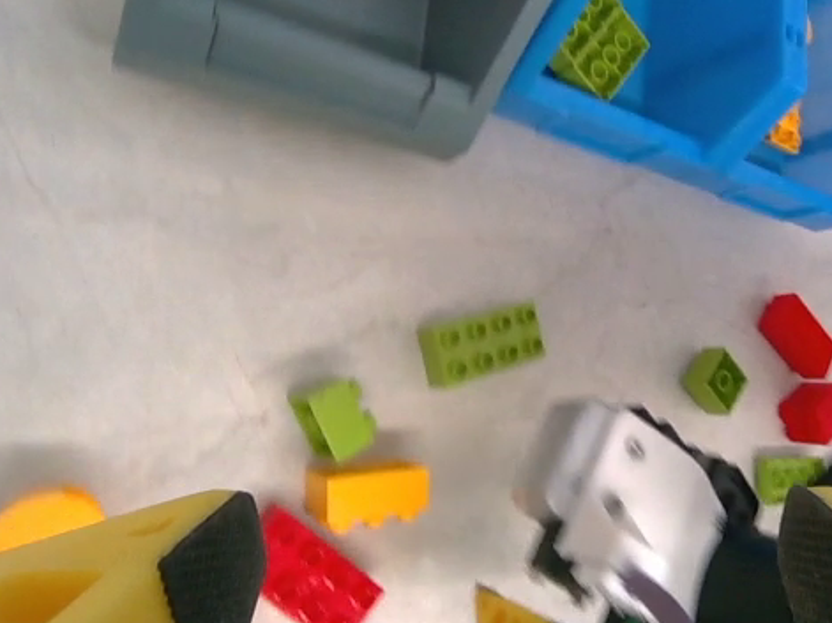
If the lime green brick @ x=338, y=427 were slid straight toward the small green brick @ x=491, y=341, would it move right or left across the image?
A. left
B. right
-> B.
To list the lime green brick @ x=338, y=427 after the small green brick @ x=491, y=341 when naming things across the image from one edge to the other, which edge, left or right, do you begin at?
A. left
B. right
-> B.
